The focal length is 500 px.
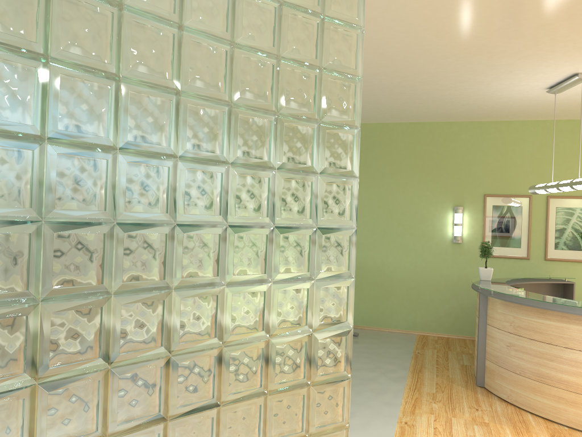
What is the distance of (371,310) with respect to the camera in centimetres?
853

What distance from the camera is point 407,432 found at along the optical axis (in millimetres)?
4403

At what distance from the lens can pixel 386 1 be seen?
382 cm

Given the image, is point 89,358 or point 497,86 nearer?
point 89,358

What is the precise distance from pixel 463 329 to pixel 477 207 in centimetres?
198

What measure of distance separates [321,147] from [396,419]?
3613 mm

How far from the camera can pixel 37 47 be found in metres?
1.22

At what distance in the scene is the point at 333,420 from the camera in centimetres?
198

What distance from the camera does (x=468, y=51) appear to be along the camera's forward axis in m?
4.86

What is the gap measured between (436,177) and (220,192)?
7.12 m

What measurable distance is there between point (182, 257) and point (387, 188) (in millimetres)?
7220

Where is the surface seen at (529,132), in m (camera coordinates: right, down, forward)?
(3.72, -1.33, 7.86)

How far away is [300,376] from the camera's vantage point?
188 cm

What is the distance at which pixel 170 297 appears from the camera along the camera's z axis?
1.53 meters

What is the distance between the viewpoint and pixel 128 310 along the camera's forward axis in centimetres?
143

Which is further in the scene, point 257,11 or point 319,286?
point 319,286

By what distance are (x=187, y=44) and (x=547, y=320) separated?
4550mm

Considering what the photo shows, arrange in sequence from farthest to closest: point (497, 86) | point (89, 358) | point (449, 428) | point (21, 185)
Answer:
point (497, 86)
point (449, 428)
point (89, 358)
point (21, 185)

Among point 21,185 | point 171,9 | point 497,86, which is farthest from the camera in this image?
point 497,86

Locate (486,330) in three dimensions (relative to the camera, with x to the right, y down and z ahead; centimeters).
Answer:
(220, 126, 569)

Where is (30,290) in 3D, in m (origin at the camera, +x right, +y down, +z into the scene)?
(-0.63, 0.17, 1.22)

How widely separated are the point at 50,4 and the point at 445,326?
7.94 m
